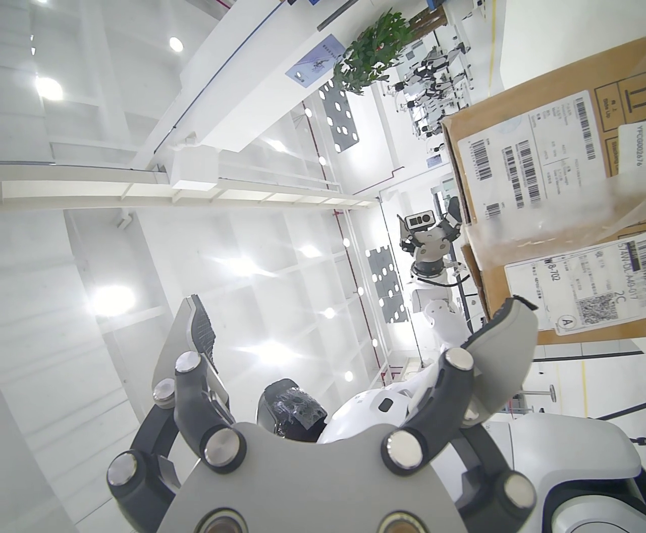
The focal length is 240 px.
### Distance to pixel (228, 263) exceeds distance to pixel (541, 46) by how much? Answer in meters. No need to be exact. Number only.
4.3

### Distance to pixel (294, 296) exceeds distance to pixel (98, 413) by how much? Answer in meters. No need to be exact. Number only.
2.5

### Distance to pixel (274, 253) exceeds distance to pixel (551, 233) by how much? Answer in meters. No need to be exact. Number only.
5.2

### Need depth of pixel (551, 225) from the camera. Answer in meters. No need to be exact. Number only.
0.2

